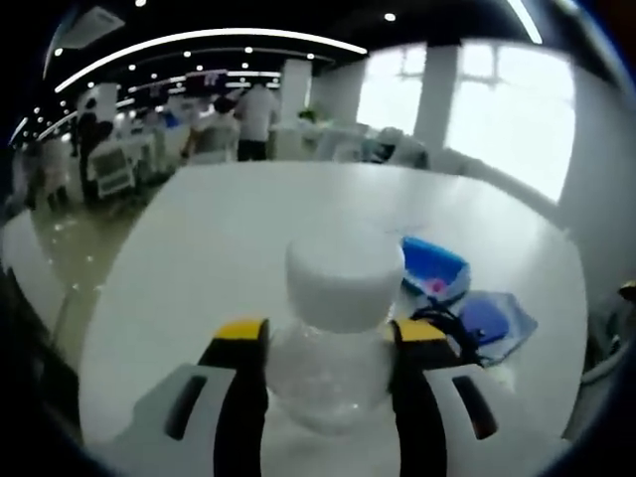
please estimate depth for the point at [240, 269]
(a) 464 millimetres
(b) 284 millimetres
(b)
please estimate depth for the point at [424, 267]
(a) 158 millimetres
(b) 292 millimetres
(b)
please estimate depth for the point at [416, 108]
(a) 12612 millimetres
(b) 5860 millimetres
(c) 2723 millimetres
(c)
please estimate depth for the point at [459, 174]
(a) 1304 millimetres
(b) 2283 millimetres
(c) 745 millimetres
(b)
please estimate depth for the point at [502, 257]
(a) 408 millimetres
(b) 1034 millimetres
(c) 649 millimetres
(a)
